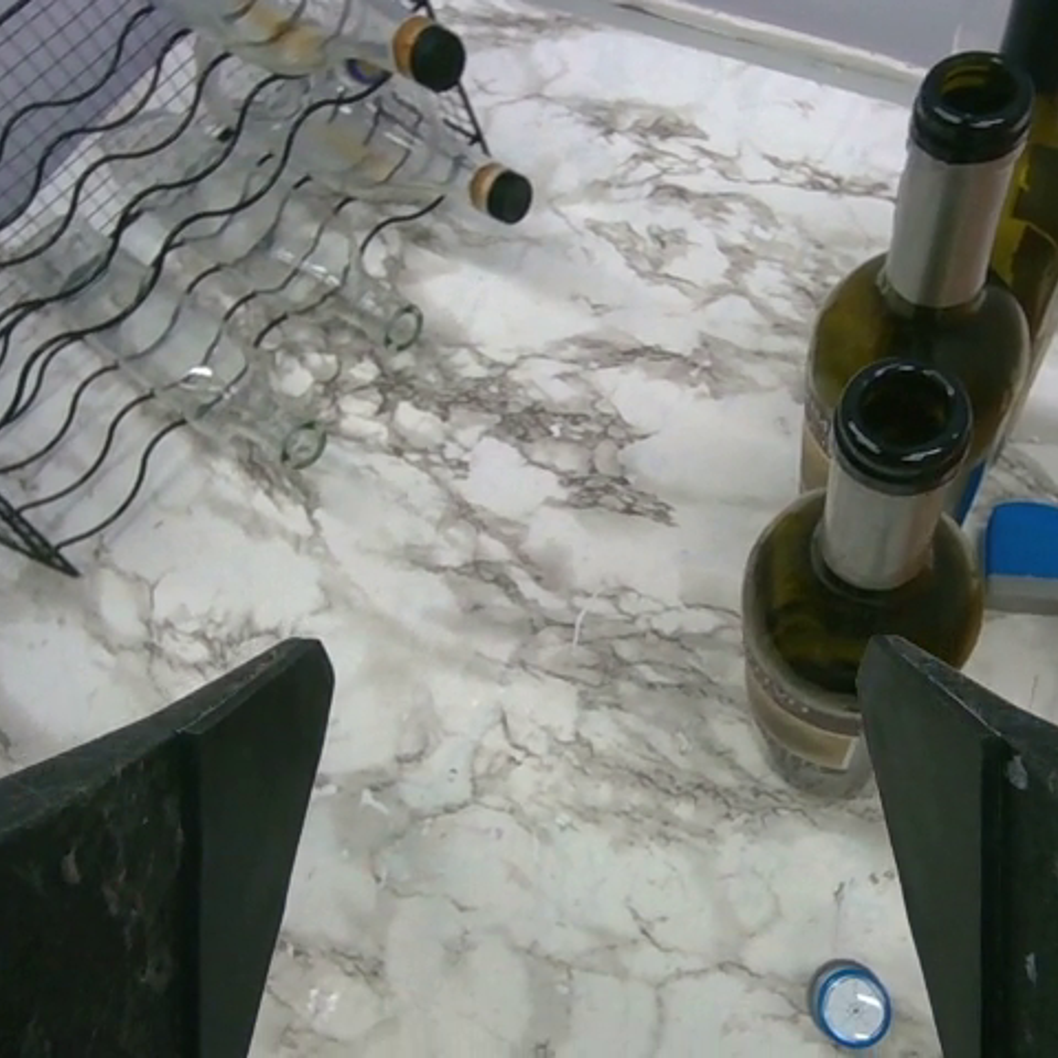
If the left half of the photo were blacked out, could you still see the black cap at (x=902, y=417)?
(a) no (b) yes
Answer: b
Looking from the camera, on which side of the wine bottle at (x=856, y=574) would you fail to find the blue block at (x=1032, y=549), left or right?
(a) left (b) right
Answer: a
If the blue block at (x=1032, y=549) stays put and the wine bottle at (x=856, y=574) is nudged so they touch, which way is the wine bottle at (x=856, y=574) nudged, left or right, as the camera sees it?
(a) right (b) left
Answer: a
